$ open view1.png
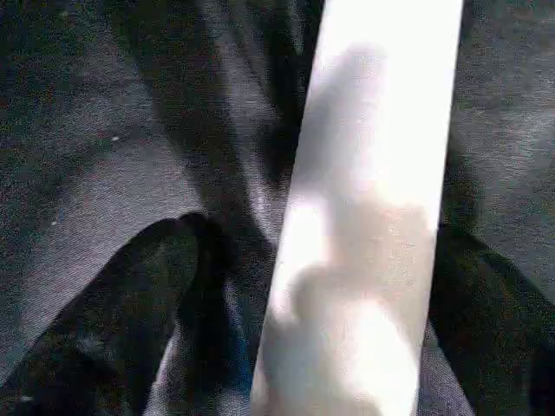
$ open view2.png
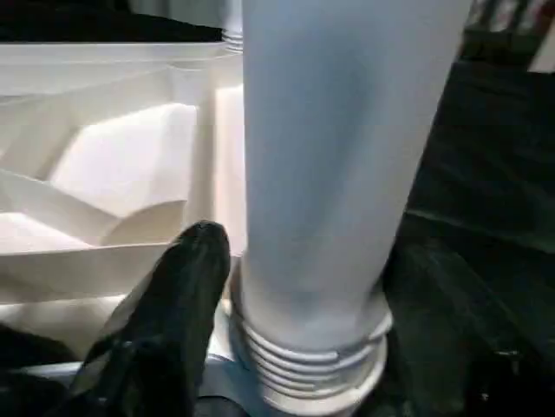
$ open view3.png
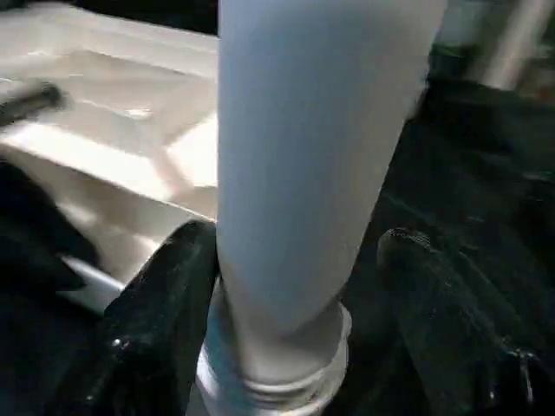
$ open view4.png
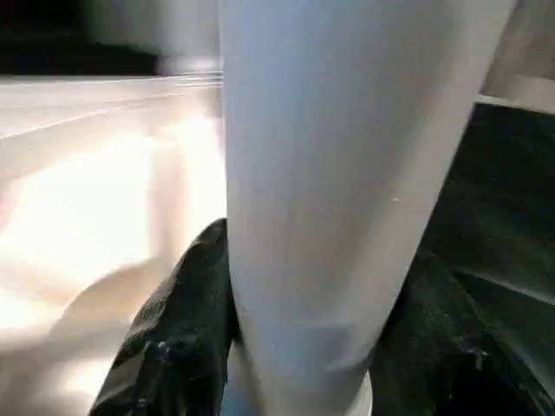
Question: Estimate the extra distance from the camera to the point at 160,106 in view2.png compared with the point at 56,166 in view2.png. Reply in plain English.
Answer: The extra depth of the point at 160,106 in view2.png over the point at 56,166 in view2.png is 7.2 centimetres.

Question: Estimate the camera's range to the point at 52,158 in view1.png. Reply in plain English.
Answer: The distance from the camera to the point at 52,158 in view1.png is 10.6 centimetres.

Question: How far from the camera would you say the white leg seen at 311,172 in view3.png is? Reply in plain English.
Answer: Relative to the camera, the white leg seen at 311,172 in view3.png sits at a depth of 6.2 centimetres.

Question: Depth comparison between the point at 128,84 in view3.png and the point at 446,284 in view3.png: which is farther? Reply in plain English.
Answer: Of the point at 128,84 in view3.png and the point at 446,284 in view3.png, the one farther from the camera is the point at 128,84 in view3.png.

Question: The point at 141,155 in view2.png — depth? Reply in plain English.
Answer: From the look of it, the point at 141,155 in view2.png is 25.4 centimetres from the camera.

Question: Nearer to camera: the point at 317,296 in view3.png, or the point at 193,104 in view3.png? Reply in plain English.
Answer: When the point at 317,296 in view3.png and the point at 193,104 in view3.png are compared by distance to the camera, the closer is the point at 317,296 in view3.png.

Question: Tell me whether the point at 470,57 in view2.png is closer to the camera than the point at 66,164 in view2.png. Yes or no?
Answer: No

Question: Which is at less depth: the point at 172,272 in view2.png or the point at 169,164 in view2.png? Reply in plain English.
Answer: Between the point at 172,272 in view2.png and the point at 169,164 in view2.png, the lens is nearest to the point at 172,272 in view2.png.

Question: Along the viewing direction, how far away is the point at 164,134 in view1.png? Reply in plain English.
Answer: The z-distance from the camera to the point at 164,134 in view1.png is 10.6 centimetres.

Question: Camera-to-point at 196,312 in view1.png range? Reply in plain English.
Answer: From where the picture was taken, the point at 196,312 in view1.png is about 10.4 centimetres away.

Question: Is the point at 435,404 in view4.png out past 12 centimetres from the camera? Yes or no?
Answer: No

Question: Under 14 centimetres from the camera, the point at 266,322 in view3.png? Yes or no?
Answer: Yes

